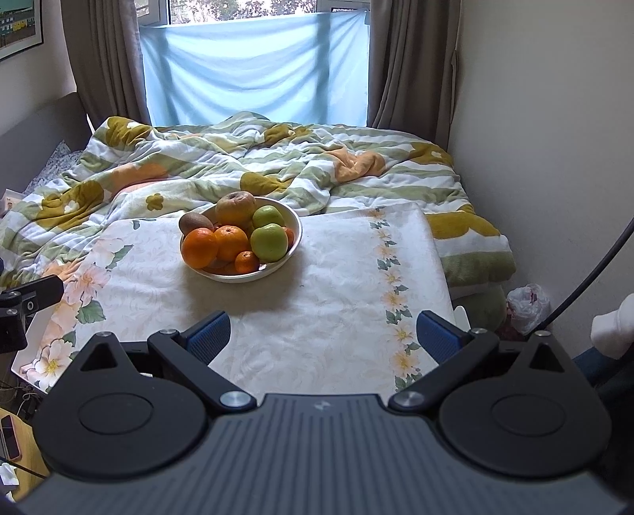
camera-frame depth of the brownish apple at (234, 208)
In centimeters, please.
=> 45.2
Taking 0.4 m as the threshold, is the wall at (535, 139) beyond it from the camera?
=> Yes.
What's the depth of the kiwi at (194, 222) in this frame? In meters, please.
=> 0.413
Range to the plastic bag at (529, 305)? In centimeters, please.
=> 67.0
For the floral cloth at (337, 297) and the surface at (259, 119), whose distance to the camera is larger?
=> surface at (259, 119)
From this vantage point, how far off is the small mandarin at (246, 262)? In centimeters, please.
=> 40.2
